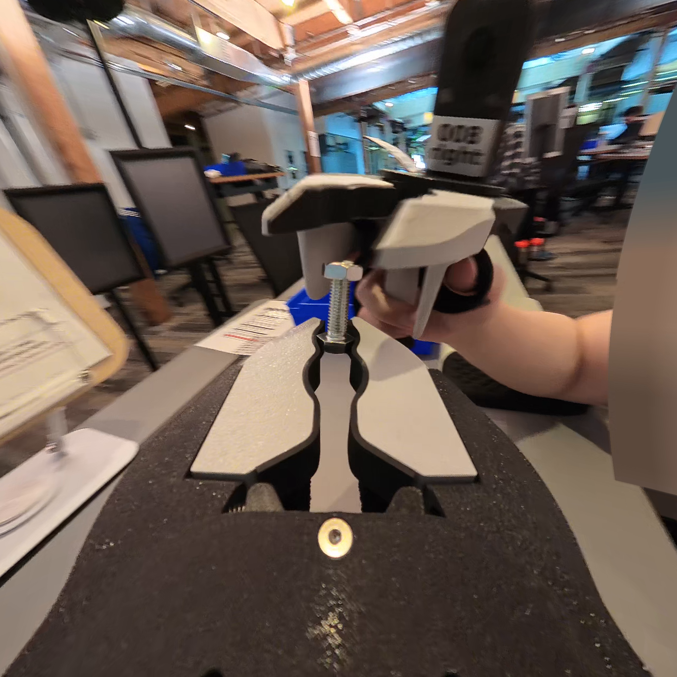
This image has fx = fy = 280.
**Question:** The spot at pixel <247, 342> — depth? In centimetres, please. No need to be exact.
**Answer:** 66 centimetres

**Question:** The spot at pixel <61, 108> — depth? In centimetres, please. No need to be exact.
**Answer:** 212 centimetres

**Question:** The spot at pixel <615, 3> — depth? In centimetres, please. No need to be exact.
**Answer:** 365 centimetres

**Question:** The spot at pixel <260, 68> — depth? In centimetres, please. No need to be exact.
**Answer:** 446 centimetres

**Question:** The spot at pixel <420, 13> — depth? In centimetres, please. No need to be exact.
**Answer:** 412 centimetres

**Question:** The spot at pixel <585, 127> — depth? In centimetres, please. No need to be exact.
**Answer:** 186 centimetres

